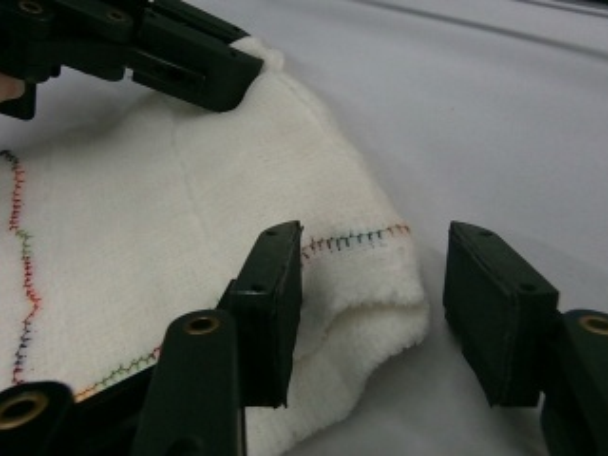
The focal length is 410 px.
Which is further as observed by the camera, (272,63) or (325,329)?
(272,63)

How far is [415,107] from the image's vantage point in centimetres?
14.4

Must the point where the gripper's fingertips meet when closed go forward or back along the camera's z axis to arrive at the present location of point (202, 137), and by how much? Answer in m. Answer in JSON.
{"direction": "forward", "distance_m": 0.039}

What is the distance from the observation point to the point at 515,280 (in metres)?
0.065

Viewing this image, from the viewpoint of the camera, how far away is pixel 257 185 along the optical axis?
0.128m

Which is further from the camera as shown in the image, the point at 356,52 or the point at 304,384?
the point at 356,52

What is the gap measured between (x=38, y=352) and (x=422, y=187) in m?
0.113

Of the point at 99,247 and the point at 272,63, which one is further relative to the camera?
the point at 272,63

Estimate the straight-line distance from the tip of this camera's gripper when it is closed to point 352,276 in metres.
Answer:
0.013

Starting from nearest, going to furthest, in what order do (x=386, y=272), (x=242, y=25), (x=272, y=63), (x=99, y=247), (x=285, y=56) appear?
(x=386, y=272) < (x=99, y=247) < (x=272, y=63) < (x=285, y=56) < (x=242, y=25)

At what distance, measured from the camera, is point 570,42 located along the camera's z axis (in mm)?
137

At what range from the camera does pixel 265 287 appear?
69mm

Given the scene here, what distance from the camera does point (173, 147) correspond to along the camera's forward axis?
0.500 ft

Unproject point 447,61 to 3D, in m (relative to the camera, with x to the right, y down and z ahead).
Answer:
(0.054, -0.062, 0.150)

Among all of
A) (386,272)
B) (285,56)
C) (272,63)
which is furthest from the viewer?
(285,56)

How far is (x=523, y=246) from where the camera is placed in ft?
0.355

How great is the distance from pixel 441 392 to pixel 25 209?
0.153 m

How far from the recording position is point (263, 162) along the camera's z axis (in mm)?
132

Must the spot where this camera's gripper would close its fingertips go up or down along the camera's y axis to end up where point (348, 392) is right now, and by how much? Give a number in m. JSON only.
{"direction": "down", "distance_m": 0.033}

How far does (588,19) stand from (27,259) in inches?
8.09

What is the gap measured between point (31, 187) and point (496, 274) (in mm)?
165

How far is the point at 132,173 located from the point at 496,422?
134 mm

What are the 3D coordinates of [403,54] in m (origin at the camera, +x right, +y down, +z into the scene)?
(0.039, -0.068, 0.159)

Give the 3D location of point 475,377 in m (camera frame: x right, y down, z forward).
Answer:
(0.041, 0.036, 0.095)

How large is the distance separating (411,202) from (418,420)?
0.062 meters

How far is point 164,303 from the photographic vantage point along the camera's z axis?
10.3 centimetres

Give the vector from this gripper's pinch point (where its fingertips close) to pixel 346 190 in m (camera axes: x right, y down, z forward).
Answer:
(-0.007, -0.017, 0.002)
